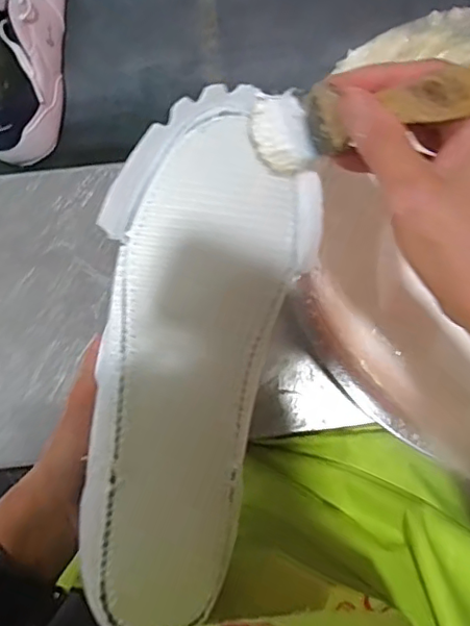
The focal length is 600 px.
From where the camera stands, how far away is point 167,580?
325 millimetres

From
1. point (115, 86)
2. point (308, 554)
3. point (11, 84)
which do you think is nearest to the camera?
point (308, 554)

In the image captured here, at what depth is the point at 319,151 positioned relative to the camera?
0.291 m

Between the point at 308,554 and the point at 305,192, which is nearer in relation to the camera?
the point at 305,192

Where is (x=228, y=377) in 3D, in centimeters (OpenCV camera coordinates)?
(-0.3, 3.2, 32.8)

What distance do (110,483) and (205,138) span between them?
18.1 cm

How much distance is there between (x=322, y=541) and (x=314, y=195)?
250 mm

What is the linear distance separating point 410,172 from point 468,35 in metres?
0.276

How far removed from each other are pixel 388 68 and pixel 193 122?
115mm

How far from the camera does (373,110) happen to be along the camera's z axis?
9.65 inches

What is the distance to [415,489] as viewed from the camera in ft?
1.519

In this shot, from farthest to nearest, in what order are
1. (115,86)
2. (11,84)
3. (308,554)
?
(115,86)
(11,84)
(308,554)

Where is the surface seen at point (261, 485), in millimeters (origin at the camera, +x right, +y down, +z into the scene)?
(20, 126, 476)

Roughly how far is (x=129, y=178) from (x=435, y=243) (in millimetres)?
158

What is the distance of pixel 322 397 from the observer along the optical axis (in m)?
0.481

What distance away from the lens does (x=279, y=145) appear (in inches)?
11.81

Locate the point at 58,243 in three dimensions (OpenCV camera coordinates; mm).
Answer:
(-151, -62, 522)

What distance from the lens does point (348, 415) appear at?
1.579ft

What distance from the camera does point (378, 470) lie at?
1.550ft

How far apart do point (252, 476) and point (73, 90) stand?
0.393 meters

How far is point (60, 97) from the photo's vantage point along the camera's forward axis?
545 mm

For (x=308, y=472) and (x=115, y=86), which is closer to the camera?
(x=308, y=472)
